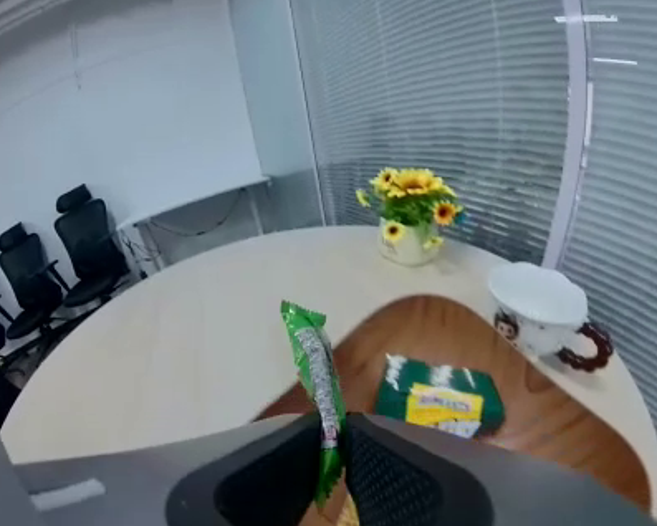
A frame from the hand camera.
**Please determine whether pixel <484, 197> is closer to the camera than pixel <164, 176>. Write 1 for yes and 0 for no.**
1

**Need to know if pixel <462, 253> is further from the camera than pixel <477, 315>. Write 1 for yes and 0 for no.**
1

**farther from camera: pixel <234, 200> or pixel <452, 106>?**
pixel <234, 200>

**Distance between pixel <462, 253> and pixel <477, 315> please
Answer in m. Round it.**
0.32 metres

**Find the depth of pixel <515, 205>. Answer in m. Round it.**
0.49 metres

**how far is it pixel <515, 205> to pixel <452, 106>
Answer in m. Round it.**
0.29 metres

